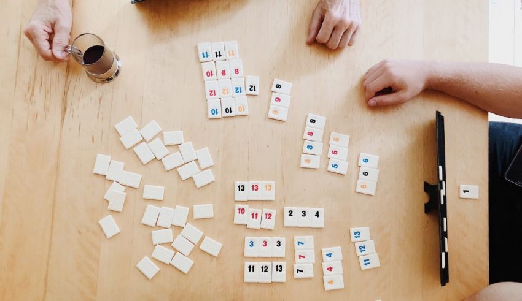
Judging by eye, the glass mug with metal holder near x=95, y=57 is 77 cm from the camera.
